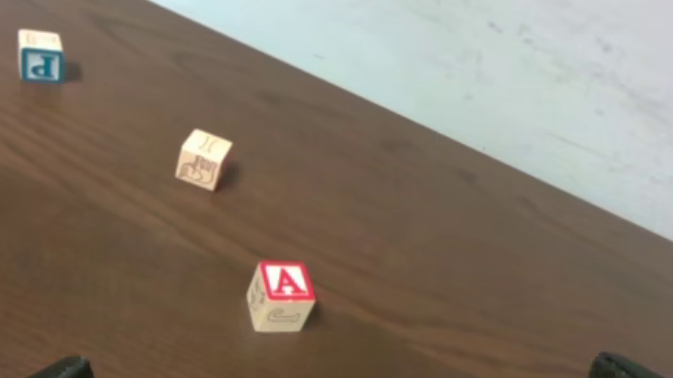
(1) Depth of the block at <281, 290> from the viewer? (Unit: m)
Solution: around 0.287 meters
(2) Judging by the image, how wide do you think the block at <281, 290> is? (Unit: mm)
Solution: around 42 millimeters
